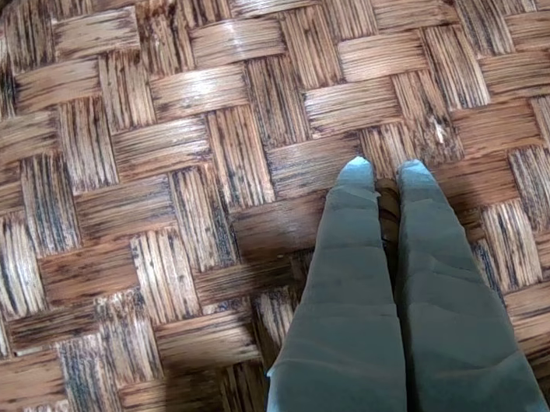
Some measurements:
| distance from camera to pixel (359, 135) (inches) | 5.4 |
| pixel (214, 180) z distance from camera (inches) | 5.4 |
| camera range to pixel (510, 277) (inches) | 5.2 |
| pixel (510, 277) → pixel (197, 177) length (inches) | 3.5 |
